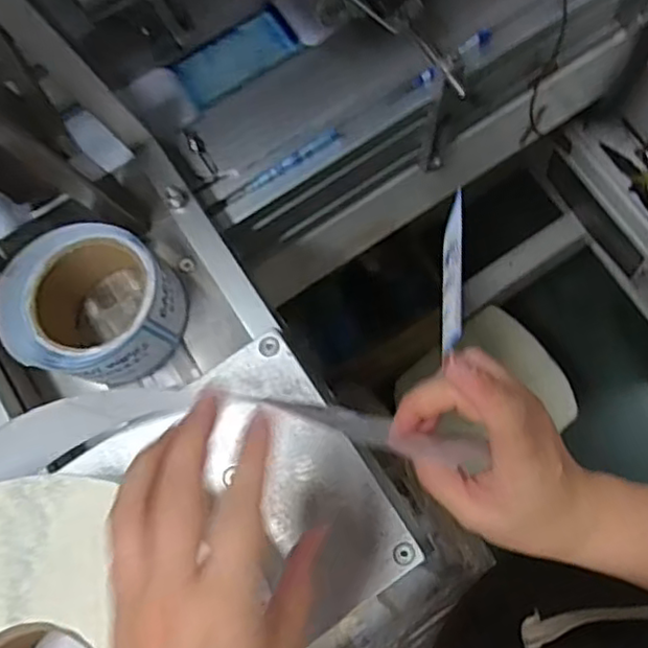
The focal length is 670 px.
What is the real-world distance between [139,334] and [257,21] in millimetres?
289

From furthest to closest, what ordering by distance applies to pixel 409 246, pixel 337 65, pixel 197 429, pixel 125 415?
pixel 409 246 → pixel 337 65 → pixel 125 415 → pixel 197 429

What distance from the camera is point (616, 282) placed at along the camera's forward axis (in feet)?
3.975

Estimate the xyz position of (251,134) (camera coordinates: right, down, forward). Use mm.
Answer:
(-50, -151, 559)

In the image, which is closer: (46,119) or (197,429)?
(197,429)

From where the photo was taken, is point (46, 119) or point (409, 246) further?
point (409, 246)

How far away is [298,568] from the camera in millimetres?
310

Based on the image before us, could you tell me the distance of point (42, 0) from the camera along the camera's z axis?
0.501m

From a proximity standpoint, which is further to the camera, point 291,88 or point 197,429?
point 291,88

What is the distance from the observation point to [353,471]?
1.376 feet

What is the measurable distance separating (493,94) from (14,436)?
0.442 metres

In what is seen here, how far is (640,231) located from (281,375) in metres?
0.618

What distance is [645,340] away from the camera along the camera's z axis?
4.038 ft

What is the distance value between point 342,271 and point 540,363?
1.259 feet

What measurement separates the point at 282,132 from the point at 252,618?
0.390 meters

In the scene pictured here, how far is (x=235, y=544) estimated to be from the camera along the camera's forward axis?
0.895 ft

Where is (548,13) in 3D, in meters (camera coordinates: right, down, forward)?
(0.189, -0.259, 0.530)

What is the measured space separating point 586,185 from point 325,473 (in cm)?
66.1

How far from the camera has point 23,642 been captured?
1.464ft

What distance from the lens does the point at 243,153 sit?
0.557 metres

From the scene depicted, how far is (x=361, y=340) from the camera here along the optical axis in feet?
3.793

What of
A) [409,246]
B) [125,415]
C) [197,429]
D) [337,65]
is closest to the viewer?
[197,429]

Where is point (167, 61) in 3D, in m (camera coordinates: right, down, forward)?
(-0.119, -0.218, 0.598)
